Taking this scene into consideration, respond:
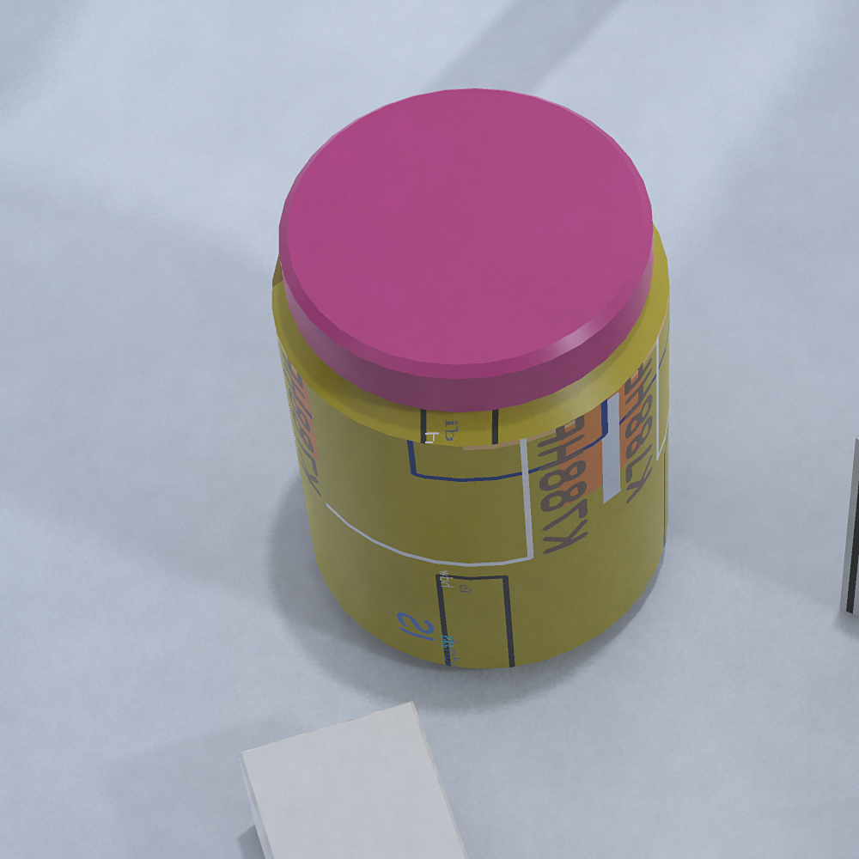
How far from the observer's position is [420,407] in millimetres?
582

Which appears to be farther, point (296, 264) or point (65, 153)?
point (65, 153)

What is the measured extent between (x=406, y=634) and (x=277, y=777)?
5.4 cm

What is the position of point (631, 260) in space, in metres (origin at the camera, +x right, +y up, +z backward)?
(0.040, 0.033, -0.584)

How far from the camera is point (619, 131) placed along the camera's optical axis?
75.1cm

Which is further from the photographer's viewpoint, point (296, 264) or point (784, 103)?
point (784, 103)

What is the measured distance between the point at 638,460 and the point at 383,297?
0.07m

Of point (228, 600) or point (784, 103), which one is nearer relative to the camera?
point (228, 600)

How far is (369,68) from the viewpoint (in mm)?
769

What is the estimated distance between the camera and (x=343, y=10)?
0.78 meters

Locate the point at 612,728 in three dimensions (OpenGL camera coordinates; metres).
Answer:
(0.040, -0.066, -0.650)

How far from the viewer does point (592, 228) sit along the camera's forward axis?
58.9 centimetres

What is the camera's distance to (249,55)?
0.78 m

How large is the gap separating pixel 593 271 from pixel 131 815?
0.536 ft

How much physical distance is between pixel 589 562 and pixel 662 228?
0.13m

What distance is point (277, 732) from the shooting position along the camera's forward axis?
25.79 inches

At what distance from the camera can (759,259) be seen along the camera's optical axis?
2.376ft

